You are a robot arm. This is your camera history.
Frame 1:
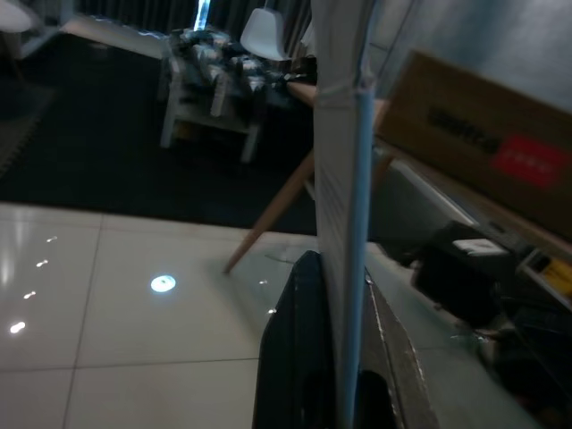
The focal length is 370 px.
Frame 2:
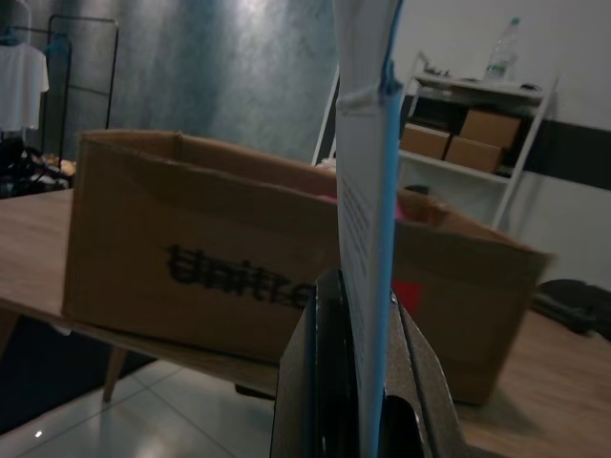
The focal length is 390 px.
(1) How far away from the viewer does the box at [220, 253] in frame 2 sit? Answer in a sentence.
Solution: The distance from the camera to the box at [220, 253] in frame 2 is 0.394 m.
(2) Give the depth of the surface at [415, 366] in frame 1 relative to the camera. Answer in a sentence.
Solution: Measured from the camera, the surface at [415, 366] in frame 1 is 0.070 m away.
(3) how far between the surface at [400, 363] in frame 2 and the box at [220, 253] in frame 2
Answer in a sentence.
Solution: Taking depth into account, the surface at [400, 363] in frame 2 and the box at [220, 253] in frame 2 are 0.340 m apart.
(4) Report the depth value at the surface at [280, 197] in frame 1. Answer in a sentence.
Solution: Seen from the camera, the surface at [280, 197] in frame 1 lies at a depth of 1.110 m.
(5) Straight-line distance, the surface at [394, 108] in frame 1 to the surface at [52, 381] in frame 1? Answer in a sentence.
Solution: From the surface at [394, 108] in frame 1 to the surface at [52, 381] in frame 1 it is 0.945 m.
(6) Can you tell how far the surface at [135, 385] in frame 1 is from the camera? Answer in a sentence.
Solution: The estimated depth of the surface at [135, 385] in frame 1 from the camera is 0.821 m.
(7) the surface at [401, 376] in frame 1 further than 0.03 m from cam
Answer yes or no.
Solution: Yes.
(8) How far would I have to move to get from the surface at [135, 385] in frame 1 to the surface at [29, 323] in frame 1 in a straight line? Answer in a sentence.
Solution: The estimated distance from the surface at [29, 323] in frame 1 to the surface at [135, 385] in frame 1 is 0.292 m.
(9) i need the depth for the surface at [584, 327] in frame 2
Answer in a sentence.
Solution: The surface at [584, 327] in frame 2 is at a depth of 0.840 m.
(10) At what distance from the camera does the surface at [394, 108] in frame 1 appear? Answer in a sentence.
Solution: The z-distance from the camera to the surface at [394, 108] in frame 1 is 0.782 m.
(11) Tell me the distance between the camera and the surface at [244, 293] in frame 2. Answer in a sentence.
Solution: Measured from the camera, the surface at [244, 293] in frame 2 is 0.405 m away.
